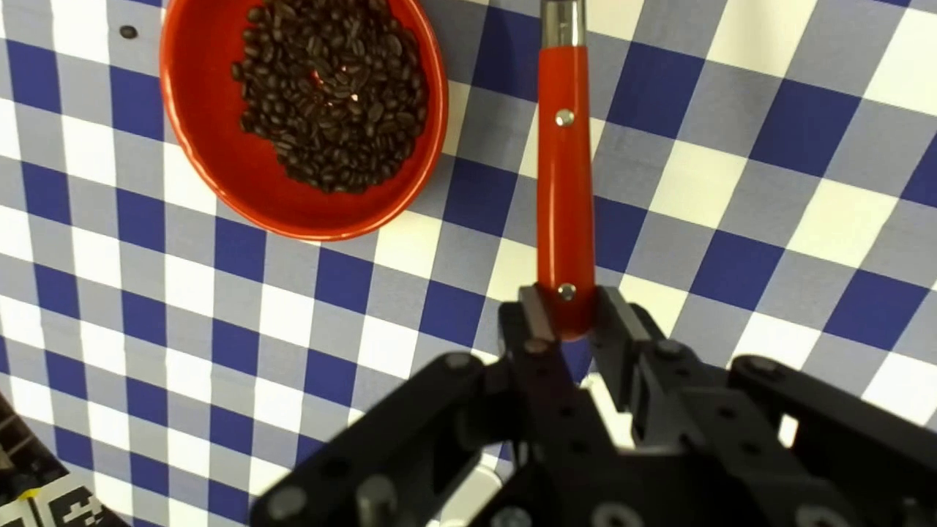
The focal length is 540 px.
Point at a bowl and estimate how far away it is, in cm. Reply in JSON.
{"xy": [202, 109], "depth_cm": 31.5}
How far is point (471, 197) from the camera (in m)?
0.34
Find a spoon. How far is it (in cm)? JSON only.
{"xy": [564, 184], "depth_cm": 16.4}
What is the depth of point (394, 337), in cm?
38.8
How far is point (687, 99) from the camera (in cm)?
29.4
